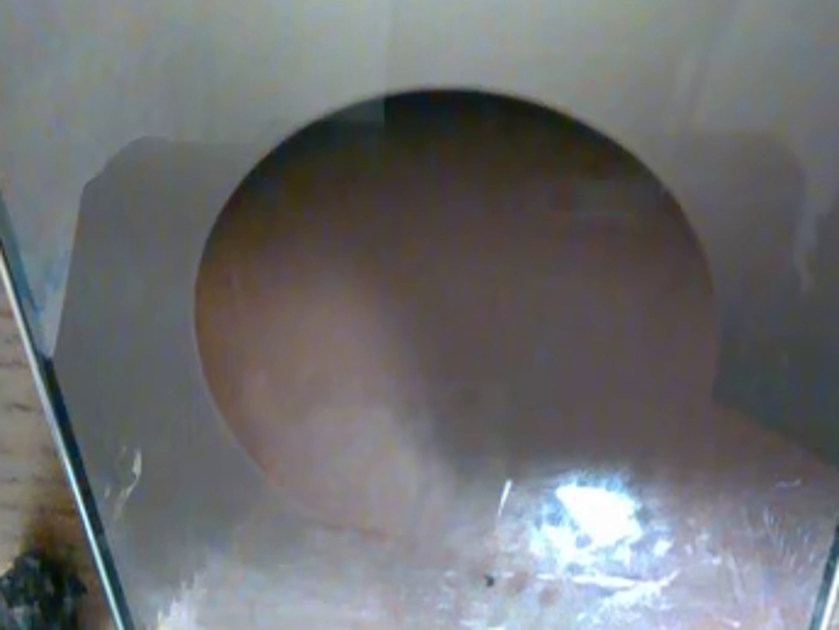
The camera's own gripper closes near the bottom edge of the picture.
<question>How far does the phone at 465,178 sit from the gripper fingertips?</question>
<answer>54 millimetres</answer>
